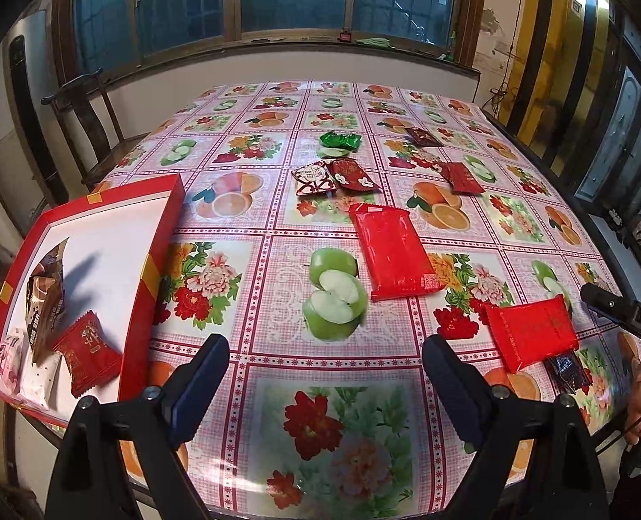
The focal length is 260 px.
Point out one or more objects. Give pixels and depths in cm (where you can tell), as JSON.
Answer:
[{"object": "red box", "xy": [155, 266], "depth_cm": 18.3}, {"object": "red candy packet", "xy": [88, 353]}, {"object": "tabletop", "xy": [285, 275], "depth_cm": 21.2}]

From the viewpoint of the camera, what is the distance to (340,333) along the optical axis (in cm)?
17.8

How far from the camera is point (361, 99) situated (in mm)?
545

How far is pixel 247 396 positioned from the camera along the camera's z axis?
0.144 metres

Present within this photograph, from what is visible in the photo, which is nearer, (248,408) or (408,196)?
(248,408)

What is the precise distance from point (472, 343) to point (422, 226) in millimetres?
132

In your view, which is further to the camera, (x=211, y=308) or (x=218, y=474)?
(x=211, y=308)

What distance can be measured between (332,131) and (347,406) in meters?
0.396

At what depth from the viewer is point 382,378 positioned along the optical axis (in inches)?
6.08

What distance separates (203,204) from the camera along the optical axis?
0.270 meters

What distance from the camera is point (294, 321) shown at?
0.603ft

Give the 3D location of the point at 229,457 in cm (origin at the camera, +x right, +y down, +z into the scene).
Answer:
(-5.4, 11.4, 11.5)

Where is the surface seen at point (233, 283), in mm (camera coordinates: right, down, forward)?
(-70, 19, 204)

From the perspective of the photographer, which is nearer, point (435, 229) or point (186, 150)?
point (435, 229)

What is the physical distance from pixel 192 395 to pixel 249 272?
0.479 feet

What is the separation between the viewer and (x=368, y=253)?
0.214 m

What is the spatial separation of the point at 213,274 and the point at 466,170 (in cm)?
33.7

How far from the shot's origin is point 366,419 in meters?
0.135
